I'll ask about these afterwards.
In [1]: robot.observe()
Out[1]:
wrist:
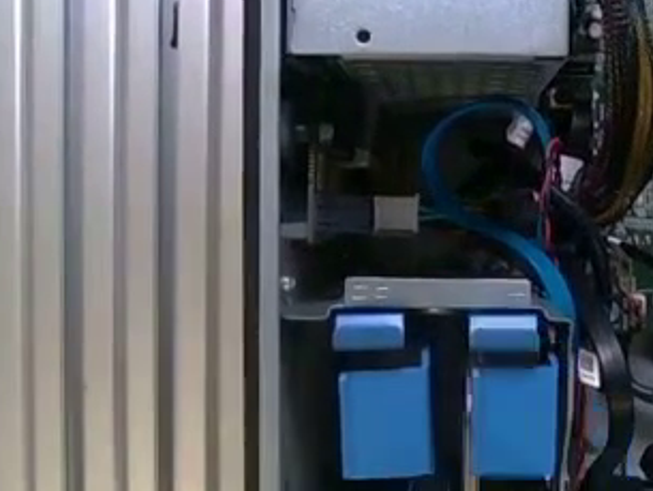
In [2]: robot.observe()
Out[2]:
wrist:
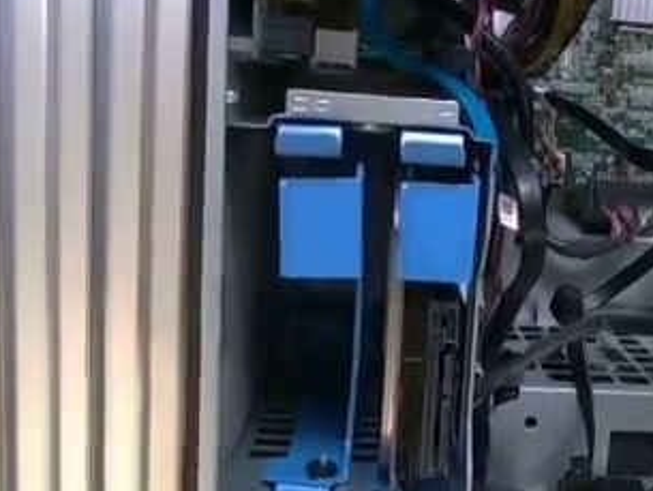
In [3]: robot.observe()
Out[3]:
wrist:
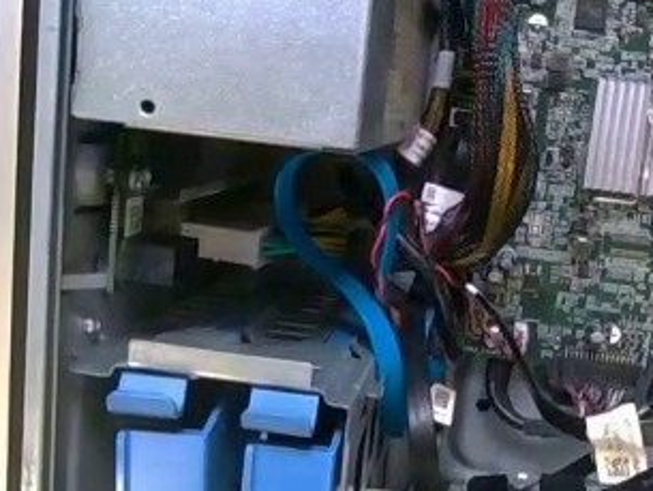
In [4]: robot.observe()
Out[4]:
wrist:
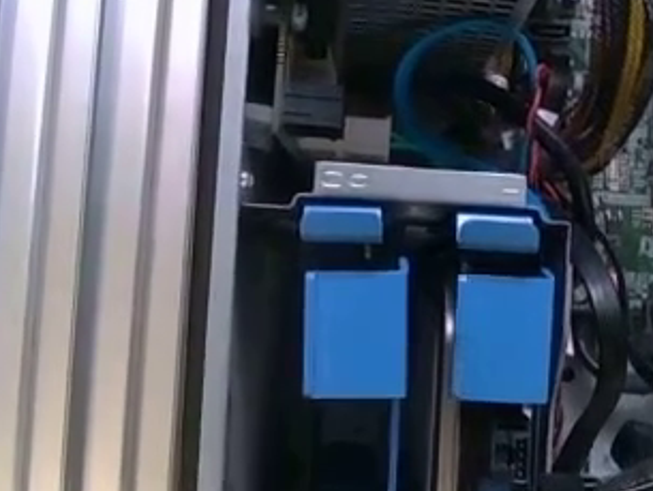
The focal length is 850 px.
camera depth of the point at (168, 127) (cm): 34.1
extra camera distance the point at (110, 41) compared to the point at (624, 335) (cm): 14.0
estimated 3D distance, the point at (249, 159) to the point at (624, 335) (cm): 10.1
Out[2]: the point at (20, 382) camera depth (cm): 40.4
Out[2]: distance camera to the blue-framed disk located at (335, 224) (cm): 22.2
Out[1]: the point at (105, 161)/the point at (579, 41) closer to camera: point at (579, 41)
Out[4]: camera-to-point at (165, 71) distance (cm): 34.2
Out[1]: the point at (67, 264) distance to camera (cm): 38.0
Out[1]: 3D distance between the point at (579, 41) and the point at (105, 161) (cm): 20.2
